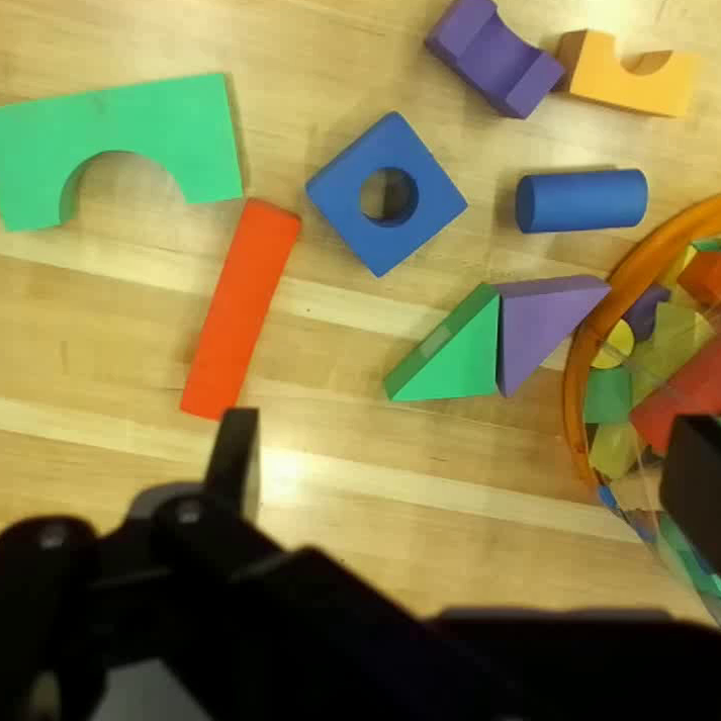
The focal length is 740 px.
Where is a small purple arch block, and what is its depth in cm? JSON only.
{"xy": [494, 57], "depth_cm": 45.9}
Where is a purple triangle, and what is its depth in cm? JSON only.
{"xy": [546, 321], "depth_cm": 50.1}
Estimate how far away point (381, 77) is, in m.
0.480
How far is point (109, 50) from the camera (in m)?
0.466
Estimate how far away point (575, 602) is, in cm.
62.8
